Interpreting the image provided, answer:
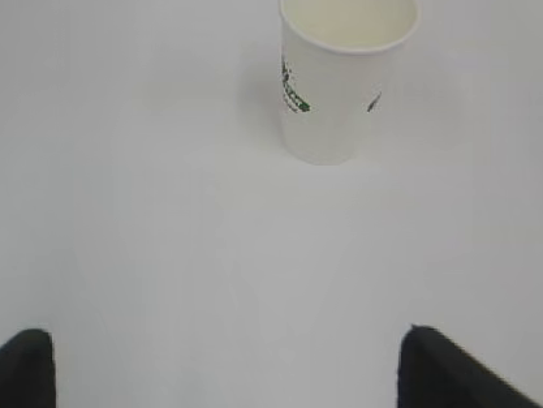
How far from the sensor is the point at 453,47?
56.8 cm

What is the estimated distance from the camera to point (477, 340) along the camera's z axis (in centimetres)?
39.2

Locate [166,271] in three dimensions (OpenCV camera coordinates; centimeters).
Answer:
(-6.6, 4.3, 39.8)

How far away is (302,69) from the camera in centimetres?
40.2

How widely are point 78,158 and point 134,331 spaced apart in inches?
5.66

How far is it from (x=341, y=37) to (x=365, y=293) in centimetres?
18.1

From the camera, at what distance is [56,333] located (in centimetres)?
36.3

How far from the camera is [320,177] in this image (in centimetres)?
46.2

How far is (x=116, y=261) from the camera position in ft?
1.307

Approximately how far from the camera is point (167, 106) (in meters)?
0.489

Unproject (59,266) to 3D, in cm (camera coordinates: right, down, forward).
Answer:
(-13.3, 3.9, 39.1)

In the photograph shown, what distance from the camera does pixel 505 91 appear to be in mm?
538

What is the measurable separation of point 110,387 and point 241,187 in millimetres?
166

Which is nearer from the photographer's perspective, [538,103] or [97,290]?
[97,290]

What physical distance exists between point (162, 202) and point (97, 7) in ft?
0.743

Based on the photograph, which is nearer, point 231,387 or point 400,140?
point 231,387

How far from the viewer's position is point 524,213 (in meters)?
0.460

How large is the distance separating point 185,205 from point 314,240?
0.090 meters

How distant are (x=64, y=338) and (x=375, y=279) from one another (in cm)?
19.4

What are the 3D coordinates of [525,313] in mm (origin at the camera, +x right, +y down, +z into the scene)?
(154, 67, 409)
